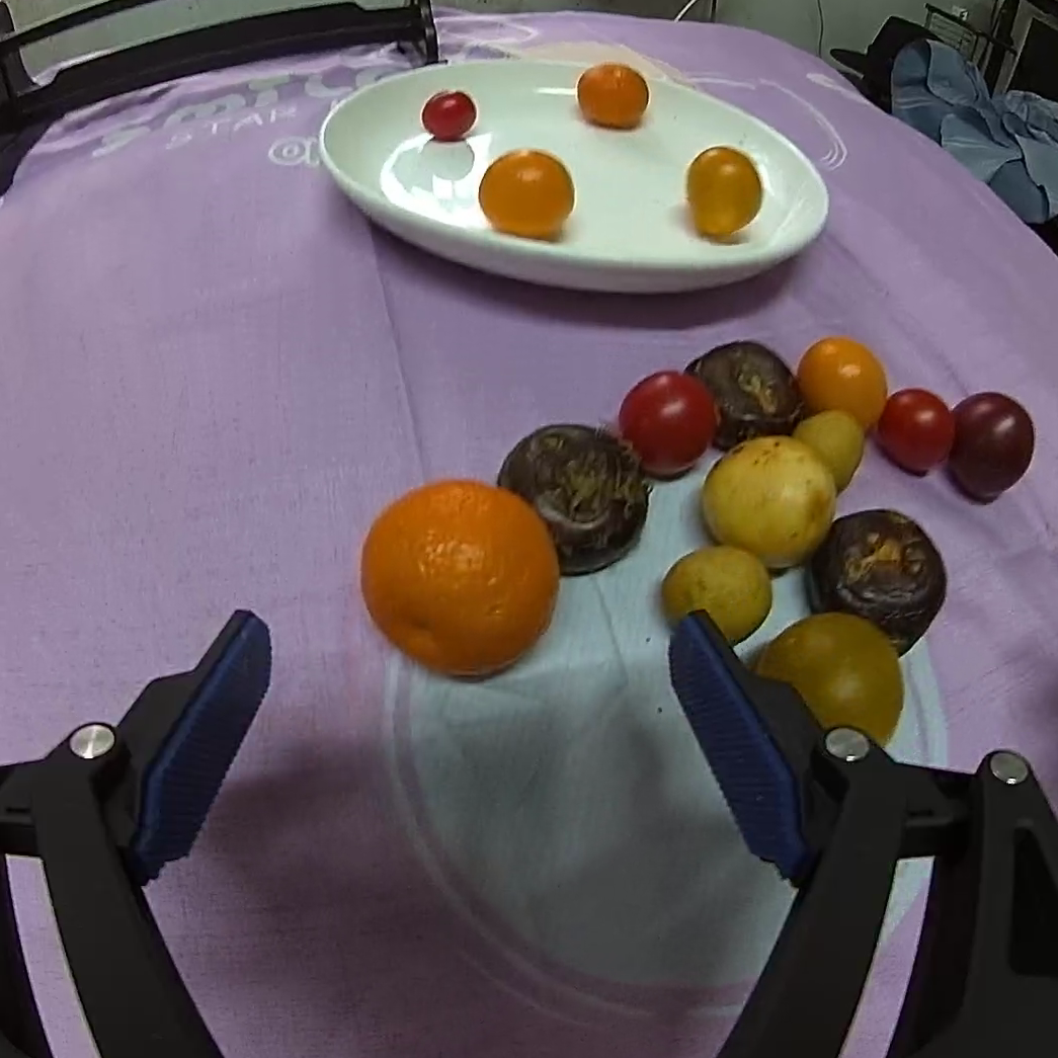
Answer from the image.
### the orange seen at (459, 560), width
4.2cm.

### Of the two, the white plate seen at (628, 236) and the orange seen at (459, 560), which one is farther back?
The white plate.

